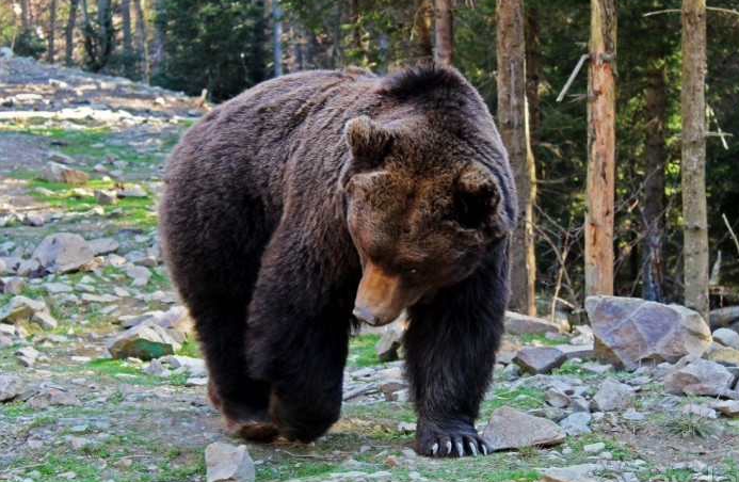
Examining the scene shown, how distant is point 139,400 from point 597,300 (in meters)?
3.69

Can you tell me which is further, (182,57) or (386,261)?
(182,57)

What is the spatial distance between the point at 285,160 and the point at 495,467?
92.8 inches

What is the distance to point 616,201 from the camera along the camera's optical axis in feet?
73.2

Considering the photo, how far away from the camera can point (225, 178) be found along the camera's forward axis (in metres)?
6.53

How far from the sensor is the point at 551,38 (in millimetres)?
18424

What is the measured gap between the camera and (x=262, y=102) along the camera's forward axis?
268 inches

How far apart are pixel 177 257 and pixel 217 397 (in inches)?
39.1

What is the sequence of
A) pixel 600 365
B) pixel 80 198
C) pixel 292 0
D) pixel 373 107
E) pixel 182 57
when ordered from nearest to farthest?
pixel 373 107 < pixel 600 365 < pixel 80 198 < pixel 292 0 < pixel 182 57

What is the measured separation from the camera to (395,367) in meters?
8.69

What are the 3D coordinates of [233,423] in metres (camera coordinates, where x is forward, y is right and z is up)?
(6.45, -0.89, -1.19)

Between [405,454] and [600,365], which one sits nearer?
[405,454]

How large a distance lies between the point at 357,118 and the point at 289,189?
1.09 meters

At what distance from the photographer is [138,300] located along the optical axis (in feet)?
39.4

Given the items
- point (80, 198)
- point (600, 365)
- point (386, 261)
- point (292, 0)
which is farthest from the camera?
point (292, 0)

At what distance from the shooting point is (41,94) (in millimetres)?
29869

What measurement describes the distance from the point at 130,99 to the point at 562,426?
26.1m

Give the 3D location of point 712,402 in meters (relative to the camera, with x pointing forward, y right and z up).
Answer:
(6.10, 2.11, -0.99)

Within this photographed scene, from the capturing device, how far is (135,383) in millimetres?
8183

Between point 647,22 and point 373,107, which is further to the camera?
point 647,22

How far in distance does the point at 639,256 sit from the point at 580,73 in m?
4.52

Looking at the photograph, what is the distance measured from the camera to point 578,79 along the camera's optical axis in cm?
2034

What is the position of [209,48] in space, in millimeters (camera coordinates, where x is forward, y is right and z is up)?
(34026, -5519, 6641)
